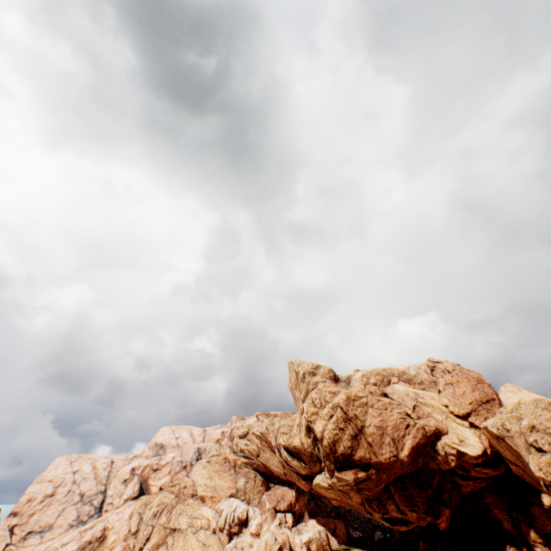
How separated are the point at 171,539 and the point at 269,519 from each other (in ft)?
97.1

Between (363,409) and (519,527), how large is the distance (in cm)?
3613

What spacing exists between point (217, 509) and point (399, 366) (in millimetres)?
66325

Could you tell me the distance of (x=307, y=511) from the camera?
7756 centimetres

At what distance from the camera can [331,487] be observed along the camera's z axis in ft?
214

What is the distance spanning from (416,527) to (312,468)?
2969cm

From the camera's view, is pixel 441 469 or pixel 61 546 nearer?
pixel 441 469

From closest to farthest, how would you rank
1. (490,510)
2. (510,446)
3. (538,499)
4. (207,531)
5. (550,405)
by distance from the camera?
1. (550,405)
2. (510,446)
3. (538,499)
4. (490,510)
5. (207,531)

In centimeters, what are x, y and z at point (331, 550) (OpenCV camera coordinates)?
(1335, 6615, 6625)

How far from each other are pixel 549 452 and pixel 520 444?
830 centimetres

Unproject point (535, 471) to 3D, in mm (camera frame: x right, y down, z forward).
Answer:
(30870, 23217, 32656)

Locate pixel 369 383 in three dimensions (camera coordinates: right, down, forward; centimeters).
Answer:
(2250, 2579, 6575)

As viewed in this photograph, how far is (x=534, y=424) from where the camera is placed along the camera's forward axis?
119ft

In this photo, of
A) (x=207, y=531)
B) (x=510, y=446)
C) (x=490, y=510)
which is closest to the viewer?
(x=510, y=446)

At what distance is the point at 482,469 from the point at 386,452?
19.2 meters

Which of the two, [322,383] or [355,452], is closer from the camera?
[355,452]

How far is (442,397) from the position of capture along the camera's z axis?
59.0 m

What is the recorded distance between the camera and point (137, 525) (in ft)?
256

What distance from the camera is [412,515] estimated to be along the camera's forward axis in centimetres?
5016

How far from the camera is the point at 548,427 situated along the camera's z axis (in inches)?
1348

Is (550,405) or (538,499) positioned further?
(538,499)

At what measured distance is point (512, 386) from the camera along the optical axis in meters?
72.7

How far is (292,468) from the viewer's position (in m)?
72.9
